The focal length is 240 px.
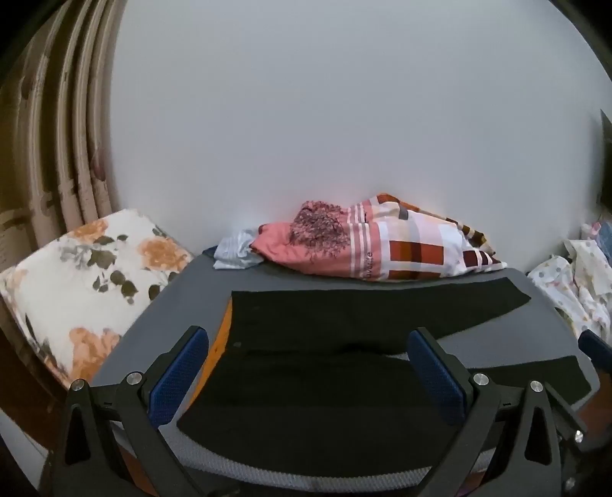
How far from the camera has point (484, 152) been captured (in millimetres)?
555

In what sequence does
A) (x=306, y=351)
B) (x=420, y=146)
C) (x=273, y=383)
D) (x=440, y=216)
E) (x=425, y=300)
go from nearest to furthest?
(x=273, y=383), (x=306, y=351), (x=425, y=300), (x=420, y=146), (x=440, y=216)

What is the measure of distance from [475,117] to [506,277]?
534 millimetres

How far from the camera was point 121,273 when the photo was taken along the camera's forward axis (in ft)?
1.528

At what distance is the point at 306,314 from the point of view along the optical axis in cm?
46.0

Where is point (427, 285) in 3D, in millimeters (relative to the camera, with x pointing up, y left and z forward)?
(-68, -320, 560)

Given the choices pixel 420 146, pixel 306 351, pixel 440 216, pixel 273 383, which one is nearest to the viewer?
pixel 273 383

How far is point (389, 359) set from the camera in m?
0.351

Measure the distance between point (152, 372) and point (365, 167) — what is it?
26.87 inches

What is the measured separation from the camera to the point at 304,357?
36.0cm

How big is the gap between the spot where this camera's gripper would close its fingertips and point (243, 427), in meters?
0.245

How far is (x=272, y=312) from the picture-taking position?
46.9 cm

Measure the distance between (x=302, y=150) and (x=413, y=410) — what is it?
2.163 ft

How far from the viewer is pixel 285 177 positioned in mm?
657

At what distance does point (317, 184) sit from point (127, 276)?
586 millimetres

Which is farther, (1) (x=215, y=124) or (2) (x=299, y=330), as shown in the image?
(1) (x=215, y=124)

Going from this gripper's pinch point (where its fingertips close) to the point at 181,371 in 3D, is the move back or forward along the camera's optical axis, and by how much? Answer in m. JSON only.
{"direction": "back", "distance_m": 0.052}

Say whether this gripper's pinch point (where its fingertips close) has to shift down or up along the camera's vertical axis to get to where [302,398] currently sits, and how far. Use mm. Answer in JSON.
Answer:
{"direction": "down", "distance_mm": 167}

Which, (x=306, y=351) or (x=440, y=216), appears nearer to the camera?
(x=306, y=351)

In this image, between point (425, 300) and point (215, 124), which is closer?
point (425, 300)

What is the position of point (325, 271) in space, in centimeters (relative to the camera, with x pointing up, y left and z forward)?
(-3.1, -4.9, 58.1)

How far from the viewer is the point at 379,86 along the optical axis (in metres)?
0.510

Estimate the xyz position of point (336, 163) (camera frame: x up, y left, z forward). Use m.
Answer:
(0.273, -0.086, 0.631)

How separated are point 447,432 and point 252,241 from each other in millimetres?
620

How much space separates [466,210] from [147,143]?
1125 mm

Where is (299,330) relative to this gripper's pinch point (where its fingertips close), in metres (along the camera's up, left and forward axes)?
(-0.096, 0.011, 0.287)

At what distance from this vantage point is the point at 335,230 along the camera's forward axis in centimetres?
58.3
